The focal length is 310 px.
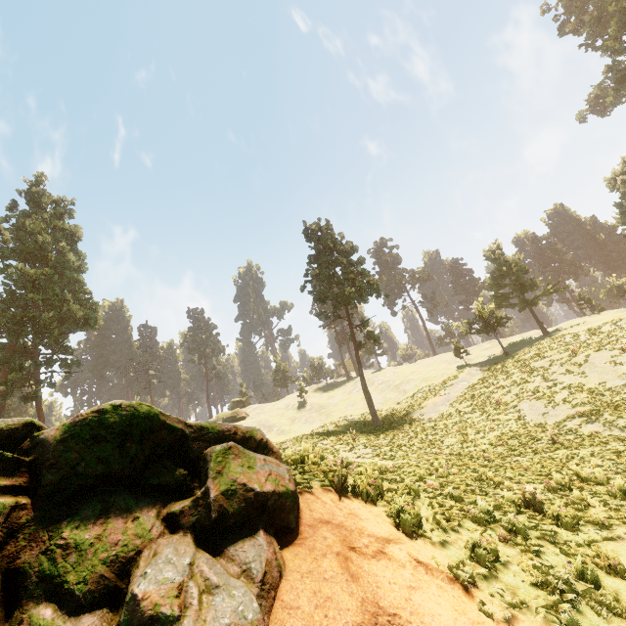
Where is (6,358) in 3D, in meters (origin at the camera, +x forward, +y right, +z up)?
(30.47, -29.85, -4.43)

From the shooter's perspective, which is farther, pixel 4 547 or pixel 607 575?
pixel 607 575

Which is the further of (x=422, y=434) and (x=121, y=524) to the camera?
(x=422, y=434)

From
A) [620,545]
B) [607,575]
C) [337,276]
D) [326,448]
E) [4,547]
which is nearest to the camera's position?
[4,547]

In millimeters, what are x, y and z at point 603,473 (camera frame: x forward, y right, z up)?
(10688, 9936, -5494)

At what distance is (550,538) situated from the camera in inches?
274

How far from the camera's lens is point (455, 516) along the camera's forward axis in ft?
23.1

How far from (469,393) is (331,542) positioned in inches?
1076

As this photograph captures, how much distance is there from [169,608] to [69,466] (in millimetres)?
2460

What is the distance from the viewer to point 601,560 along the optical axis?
6.27 meters

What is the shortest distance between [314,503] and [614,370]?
930 inches

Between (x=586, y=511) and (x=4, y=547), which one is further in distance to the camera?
(x=586, y=511)

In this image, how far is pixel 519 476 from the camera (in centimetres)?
1178

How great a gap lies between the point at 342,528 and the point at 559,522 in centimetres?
592

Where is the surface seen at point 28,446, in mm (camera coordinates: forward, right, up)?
(4715, -4280, -2011)

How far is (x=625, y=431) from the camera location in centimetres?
1434

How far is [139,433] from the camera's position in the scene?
4949 millimetres

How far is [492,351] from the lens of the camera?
4294cm

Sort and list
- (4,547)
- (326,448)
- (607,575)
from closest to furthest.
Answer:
(4,547) < (607,575) < (326,448)

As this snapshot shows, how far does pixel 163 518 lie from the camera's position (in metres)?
4.76

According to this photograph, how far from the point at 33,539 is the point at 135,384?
3319 inches

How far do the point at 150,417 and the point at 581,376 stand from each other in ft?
88.0

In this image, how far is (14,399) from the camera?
64.1 metres
